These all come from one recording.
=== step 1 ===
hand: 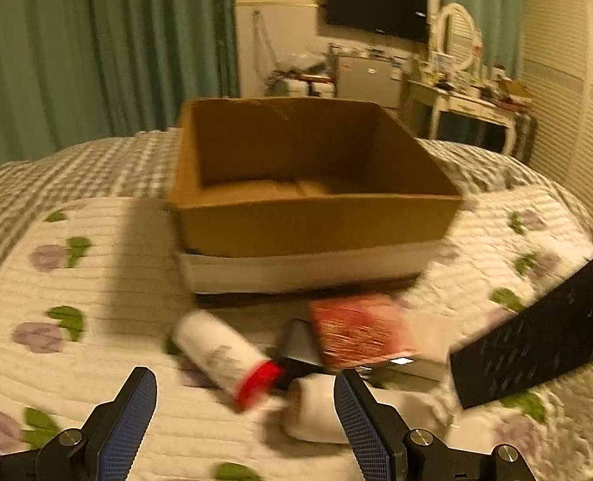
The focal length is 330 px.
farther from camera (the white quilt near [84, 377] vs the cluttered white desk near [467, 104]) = cluttered white desk
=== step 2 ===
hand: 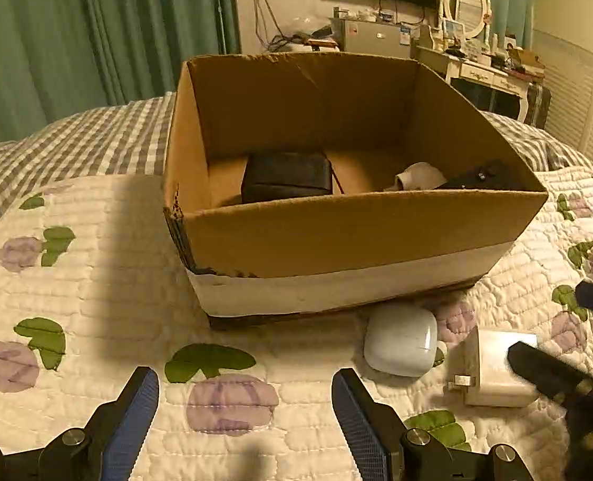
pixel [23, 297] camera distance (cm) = 17.0
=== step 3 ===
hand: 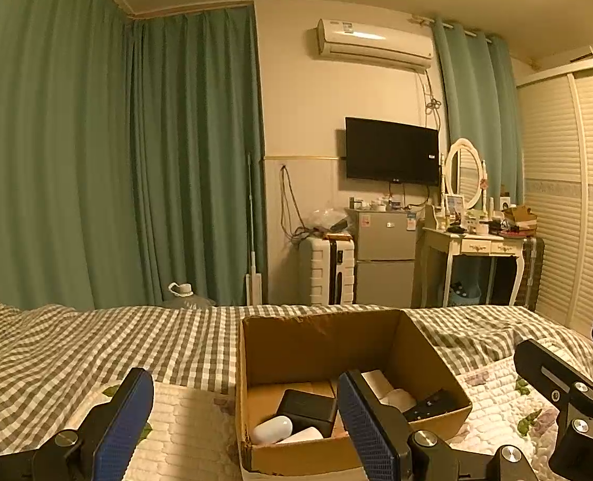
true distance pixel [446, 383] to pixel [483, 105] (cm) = 271.1
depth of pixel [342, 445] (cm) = 21.6
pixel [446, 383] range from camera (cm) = 29.6
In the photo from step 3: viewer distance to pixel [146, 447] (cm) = 26.7
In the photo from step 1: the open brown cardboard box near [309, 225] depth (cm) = 20.7
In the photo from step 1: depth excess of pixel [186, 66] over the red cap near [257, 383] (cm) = 168.3
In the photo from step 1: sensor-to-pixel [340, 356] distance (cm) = 20.3
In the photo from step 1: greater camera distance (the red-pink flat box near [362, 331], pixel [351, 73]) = pixel [351, 73]
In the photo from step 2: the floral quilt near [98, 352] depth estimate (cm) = 16.1
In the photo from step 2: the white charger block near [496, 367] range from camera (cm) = 16.3
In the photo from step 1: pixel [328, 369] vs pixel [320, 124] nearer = pixel [328, 369]
